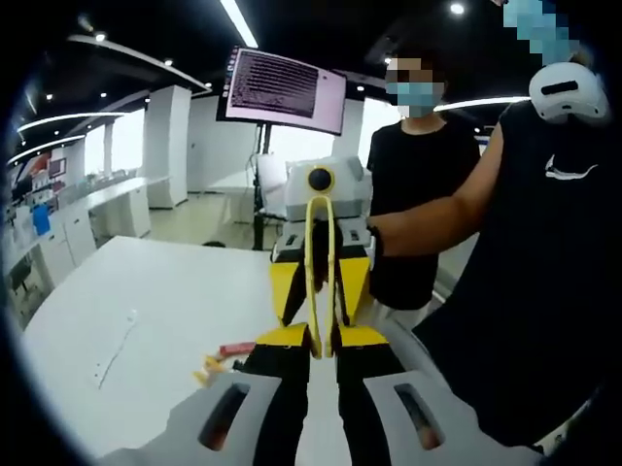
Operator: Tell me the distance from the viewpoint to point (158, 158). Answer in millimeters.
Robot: 2950 millimeters
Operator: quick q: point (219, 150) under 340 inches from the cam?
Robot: yes
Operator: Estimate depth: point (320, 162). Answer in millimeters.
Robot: 197 millimeters
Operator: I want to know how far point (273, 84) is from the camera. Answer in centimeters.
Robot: 66.3 centimeters
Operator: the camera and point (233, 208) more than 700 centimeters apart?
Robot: no
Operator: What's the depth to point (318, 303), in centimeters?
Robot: 59.8 centimeters
